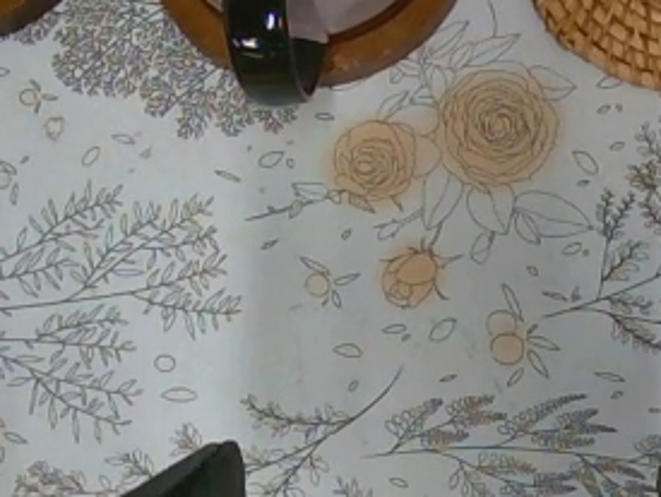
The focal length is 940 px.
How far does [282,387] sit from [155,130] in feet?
0.310

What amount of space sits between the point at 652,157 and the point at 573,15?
52 millimetres

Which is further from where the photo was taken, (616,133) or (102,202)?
(102,202)

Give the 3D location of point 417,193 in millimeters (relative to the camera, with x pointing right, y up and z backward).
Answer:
(28, 17, -306)

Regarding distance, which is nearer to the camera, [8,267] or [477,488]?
[477,488]

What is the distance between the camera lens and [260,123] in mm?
318

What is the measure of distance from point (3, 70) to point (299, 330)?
0.433 ft

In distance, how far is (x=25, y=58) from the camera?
0.334 metres

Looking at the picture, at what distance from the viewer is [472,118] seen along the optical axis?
307 millimetres

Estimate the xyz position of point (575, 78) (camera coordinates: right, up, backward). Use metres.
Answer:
(0.080, 0.055, -0.304)

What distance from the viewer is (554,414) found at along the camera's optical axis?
0.942 feet

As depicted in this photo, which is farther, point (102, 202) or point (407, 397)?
point (102, 202)

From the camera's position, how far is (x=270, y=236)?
0.311 m

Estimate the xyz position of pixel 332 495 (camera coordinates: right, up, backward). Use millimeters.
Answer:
(1, -78, -293)

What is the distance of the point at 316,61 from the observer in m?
0.291

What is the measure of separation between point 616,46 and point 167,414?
0.608ft

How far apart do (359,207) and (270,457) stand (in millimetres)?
85

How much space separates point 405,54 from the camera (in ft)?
1.018

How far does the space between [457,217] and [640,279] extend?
6.2cm

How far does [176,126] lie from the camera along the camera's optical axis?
32.2 centimetres

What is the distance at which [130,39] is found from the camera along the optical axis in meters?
0.330
